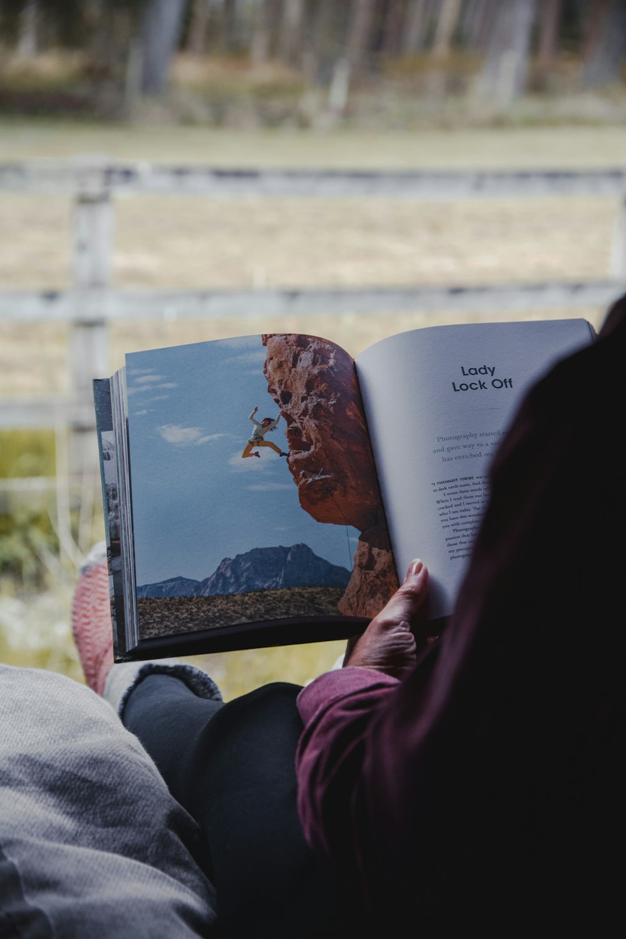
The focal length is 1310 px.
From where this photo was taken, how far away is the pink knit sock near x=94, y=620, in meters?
1.619 m.
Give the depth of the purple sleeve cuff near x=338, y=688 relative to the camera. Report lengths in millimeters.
The purple sleeve cuff near x=338, y=688 sits about 1014 mm away.
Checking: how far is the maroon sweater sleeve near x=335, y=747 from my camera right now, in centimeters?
The camera is 94.5 cm from the maroon sweater sleeve near x=335, y=747.
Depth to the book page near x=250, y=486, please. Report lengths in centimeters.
116.2 cm.
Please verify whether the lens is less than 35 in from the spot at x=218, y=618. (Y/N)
N
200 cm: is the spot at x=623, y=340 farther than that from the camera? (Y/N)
N
